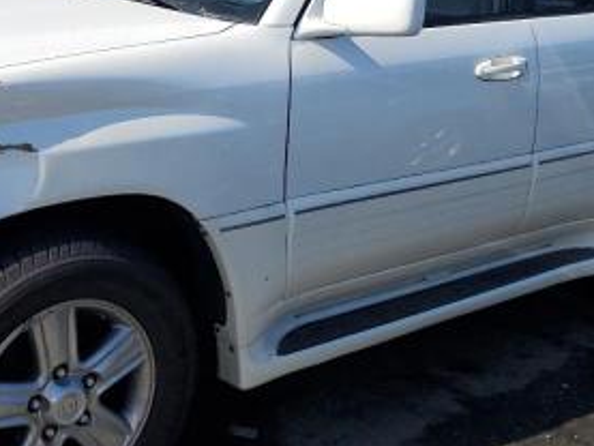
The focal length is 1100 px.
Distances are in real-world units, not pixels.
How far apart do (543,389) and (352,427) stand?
915mm

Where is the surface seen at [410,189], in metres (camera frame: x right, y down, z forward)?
(0.36, -0.11, 3.63)

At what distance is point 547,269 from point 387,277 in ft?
2.89

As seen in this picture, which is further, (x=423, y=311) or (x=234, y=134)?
(x=423, y=311)

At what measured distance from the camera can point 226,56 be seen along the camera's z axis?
10.0ft

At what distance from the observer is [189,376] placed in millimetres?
3228

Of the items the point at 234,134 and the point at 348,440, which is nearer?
the point at 234,134

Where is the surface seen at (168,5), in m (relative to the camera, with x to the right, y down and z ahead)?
(-0.39, -0.66, 3.28)

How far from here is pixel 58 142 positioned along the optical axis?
2.70 metres

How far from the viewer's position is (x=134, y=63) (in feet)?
9.39

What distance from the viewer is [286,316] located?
3.46 m

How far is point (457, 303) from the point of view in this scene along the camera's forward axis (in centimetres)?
394

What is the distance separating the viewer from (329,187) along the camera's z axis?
3.36 metres

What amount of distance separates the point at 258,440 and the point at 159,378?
764mm

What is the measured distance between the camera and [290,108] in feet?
10.4

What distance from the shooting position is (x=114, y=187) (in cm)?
281

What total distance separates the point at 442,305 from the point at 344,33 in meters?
1.09

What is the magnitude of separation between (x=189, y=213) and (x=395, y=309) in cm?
101

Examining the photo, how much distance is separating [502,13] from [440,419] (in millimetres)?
1462

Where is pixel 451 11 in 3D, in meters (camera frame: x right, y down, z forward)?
(0.53, -0.73, 3.82)
